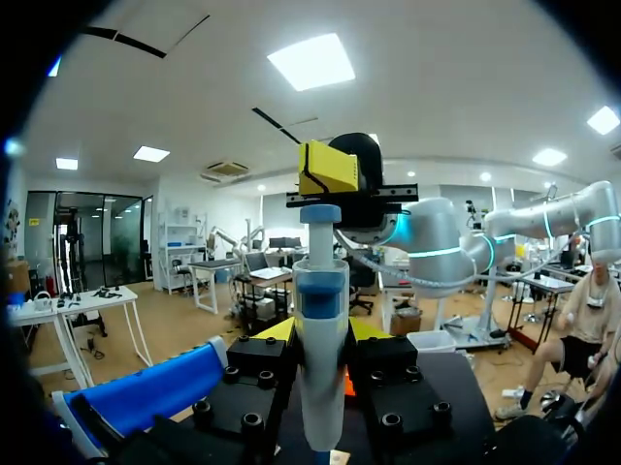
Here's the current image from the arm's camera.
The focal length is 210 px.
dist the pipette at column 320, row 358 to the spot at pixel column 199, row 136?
Around 3.24 m.
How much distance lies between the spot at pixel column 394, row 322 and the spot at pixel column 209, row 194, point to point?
I'd say 5.10 m.
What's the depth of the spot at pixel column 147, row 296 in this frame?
2.96 m.
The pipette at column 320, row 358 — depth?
The camera is 0.09 m from the pipette at column 320, row 358.
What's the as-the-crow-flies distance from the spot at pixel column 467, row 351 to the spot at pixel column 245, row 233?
Looks like 5.98 m.
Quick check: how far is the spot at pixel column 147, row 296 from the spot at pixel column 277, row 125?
The distance is about 4.00 m.
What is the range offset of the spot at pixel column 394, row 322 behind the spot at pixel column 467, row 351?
Approximately 0.66 m.
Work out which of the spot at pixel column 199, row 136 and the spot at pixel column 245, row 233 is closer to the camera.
I'd say the spot at pixel column 199, row 136.
